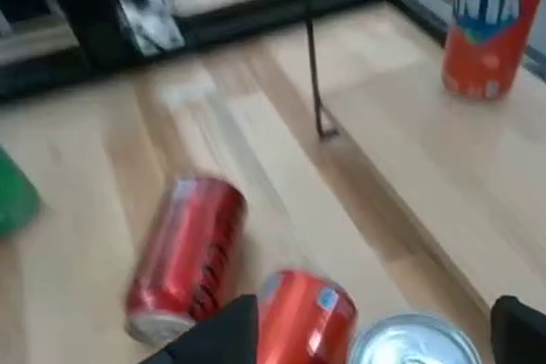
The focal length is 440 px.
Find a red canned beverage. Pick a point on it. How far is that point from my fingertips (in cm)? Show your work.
Where the fingertips would meet: at (379, 314), depth ≈ 10.9 cm
Red canned beverage: at (184, 281), depth ≈ 27.8 cm
Forward = object depth - fingertip depth = 27.8 - 10.9 = 16.9 cm
Right of the fingertips ≈ -10.7 cm
Down from the fingertips ≈ 0.8 cm
Distance = √(forward² + right² + down²) = √(16.9² + (-10.7)² + 0.8²) = 20.0 cm
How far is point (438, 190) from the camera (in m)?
0.34
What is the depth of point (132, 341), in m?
0.31
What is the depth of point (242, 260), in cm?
35.4
